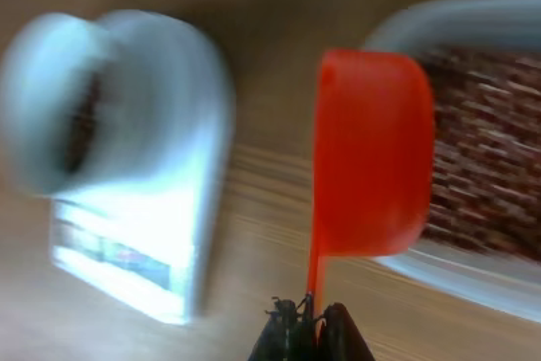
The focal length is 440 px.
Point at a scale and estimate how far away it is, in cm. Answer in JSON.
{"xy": [136, 203], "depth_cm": 32.8}
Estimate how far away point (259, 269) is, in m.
0.30
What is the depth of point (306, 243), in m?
0.28
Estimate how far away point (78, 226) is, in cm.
36.5
